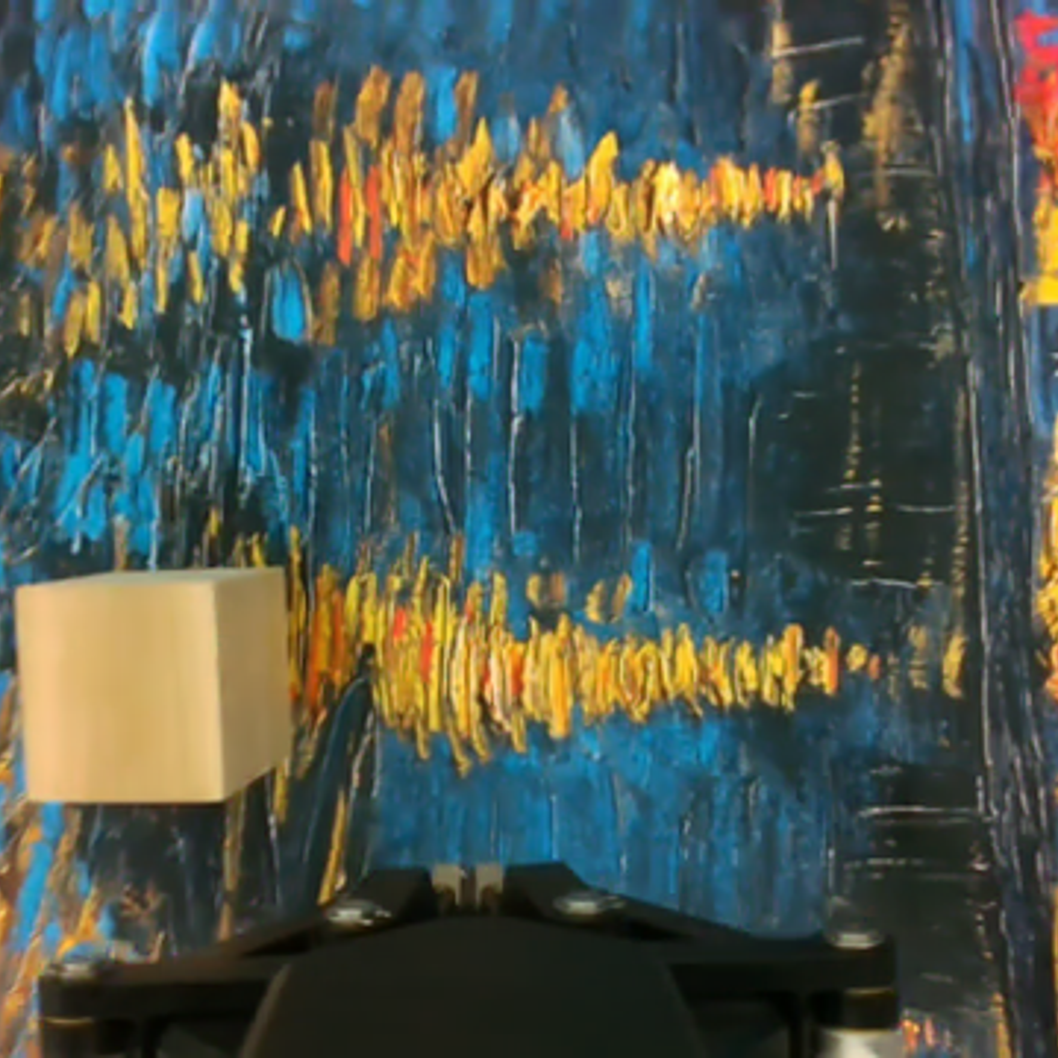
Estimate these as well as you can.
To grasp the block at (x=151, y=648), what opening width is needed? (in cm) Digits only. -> 7.9
